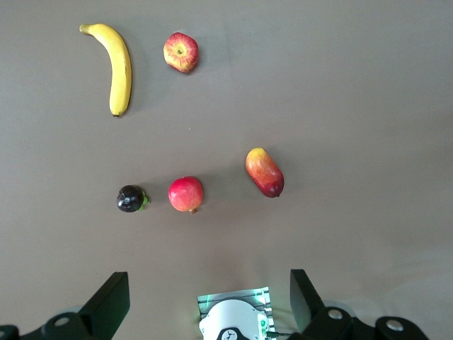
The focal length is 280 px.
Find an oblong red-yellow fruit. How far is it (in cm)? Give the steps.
Pixel: (263, 170)
Endpoints: (249, 152), (280, 193)
Size in the image = √((280 - 249)² + (193 - 152)²) = 51 px
True size ≈ 11.4 cm
Depth = focal length · true size / size in the image = 280 · 11.4 / 51 = 62.6 cm
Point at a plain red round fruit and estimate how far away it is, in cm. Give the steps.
Pixel: (186, 190)
Endpoints: (168, 195), (202, 195)
Size in the image = 202 - 168 = 34 px
True size ≈ 7.5 cm
Depth = focal length · true size / size in the image = 280 · 7.5 / 34 = 61.8 cm
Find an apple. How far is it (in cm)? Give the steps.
Pixel: (180, 47)
Endpoints: (165, 43), (197, 60)
Size in the image = √((197 - 165)² + (60 - 43)²) = 36 px
True size ≈ 6.9 cm
Depth = focal length · true size / size in the image = 280 · 6.9 / 36 = 53.7 cm
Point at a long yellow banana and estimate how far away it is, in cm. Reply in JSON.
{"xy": [102, 32], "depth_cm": 54.5}
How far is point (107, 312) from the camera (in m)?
0.123
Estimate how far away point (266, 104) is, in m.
0.610
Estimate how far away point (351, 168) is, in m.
0.650
